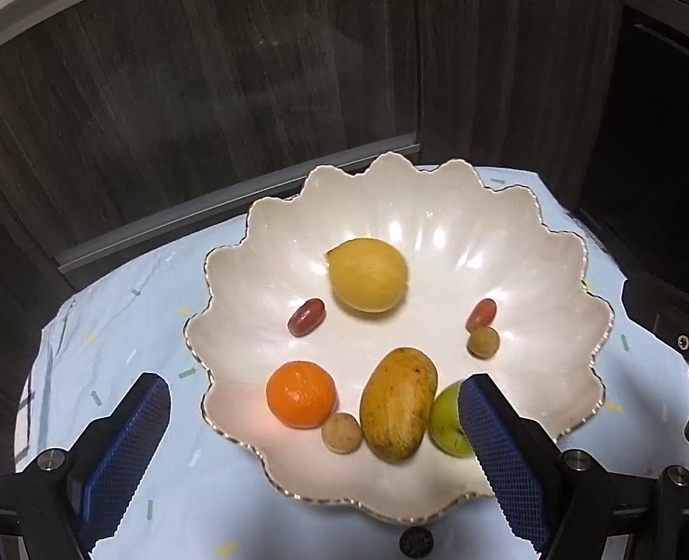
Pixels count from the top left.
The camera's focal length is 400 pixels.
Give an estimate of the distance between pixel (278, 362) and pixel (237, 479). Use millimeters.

92 millimeters

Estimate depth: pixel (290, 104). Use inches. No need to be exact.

18 inches

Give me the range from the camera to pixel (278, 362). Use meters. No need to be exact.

0.29 meters

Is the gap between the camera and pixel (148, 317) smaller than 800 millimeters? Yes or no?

yes

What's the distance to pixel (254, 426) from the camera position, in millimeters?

232 millimeters

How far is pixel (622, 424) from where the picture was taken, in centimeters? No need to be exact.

23 centimeters

